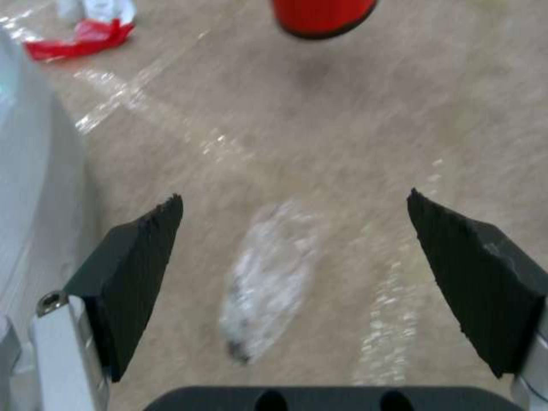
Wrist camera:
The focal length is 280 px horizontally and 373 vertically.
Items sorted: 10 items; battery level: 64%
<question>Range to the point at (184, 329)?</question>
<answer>30.1 centimeters</answer>
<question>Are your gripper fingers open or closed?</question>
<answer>Open</answer>
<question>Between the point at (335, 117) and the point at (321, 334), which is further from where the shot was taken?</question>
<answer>the point at (335, 117)</answer>
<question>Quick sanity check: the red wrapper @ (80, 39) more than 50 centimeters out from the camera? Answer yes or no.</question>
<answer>yes</answer>
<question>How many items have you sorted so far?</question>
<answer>10 items</answer>
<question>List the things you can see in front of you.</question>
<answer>Crumpled clear plastic-like item, red object with a dark rim, red and white item, large pale object, strips of shiny clear tape, gripper fingers</answer>
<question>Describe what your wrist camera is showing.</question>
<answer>Two dark gripper fingers are spread over a beige surface with a crumpled clear plastic-like item between them, while a red object, a red and white item and a large pale object sit near the edges of the view.</answer>
